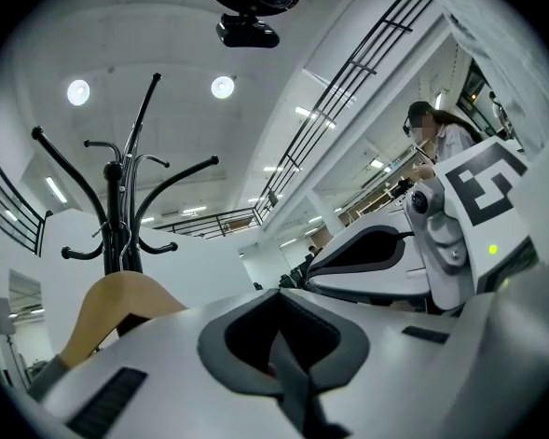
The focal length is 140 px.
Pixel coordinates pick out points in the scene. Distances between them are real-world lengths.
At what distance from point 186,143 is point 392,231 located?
17.422 ft

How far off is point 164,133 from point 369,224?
516.6 centimetres

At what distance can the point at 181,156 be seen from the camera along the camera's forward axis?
13.216 ft

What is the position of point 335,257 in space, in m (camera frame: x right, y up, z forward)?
(0.062, -0.039, 0.134)

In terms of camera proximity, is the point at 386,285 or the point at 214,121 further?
the point at 214,121

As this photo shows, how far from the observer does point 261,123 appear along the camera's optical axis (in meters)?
4.321

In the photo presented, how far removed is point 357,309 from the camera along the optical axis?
0.062 metres

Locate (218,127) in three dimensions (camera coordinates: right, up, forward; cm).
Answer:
(-179.4, 296.1, 388.6)

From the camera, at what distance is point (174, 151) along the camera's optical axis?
3777mm

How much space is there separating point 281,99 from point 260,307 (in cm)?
513.8

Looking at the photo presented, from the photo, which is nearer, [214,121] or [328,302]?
[328,302]

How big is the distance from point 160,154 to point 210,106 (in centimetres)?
214.1

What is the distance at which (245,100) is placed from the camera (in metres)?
3.478

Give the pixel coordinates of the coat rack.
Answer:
[119, 207]

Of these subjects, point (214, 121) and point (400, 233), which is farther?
point (214, 121)

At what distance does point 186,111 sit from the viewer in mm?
3025

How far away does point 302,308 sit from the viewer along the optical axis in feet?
0.248

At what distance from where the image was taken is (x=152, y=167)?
12.090 feet
